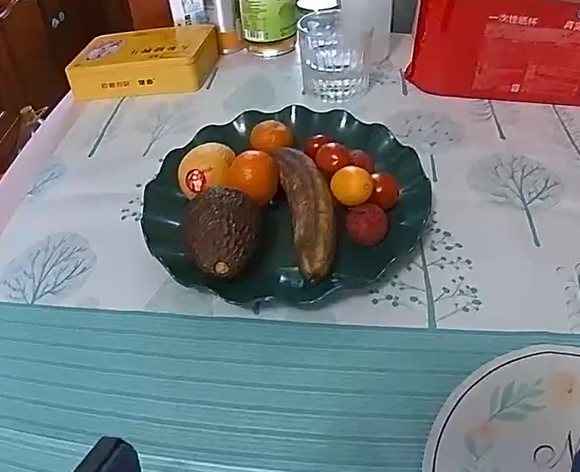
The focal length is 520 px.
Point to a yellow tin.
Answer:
(143, 60)

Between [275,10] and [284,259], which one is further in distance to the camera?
[275,10]

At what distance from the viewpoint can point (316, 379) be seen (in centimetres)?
33.5

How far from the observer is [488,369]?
1.076 ft

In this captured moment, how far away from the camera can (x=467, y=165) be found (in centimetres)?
47.9

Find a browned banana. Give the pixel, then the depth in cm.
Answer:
(311, 220), 38.5 cm

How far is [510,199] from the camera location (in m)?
0.443

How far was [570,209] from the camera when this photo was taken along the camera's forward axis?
1.410ft

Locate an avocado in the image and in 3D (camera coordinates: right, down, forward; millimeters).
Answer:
(221,233), at (-48, -2, 362)

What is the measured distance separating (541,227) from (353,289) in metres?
0.182

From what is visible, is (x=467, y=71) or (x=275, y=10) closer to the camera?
(x=467, y=71)

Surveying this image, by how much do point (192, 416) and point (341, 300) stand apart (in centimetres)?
13.7

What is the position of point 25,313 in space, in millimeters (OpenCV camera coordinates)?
(-226, 59, 395)

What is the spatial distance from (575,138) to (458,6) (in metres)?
0.197

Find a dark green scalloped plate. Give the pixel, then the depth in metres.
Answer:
[412,199], 0.424 metres

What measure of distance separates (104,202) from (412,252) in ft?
0.958

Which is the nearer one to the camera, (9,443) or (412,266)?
(9,443)

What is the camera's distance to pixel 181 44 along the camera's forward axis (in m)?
0.606

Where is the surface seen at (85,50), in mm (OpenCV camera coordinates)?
(-282, -256, 636)

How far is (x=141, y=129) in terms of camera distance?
0.563 metres

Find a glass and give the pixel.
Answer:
(334,56)

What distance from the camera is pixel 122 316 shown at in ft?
1.260
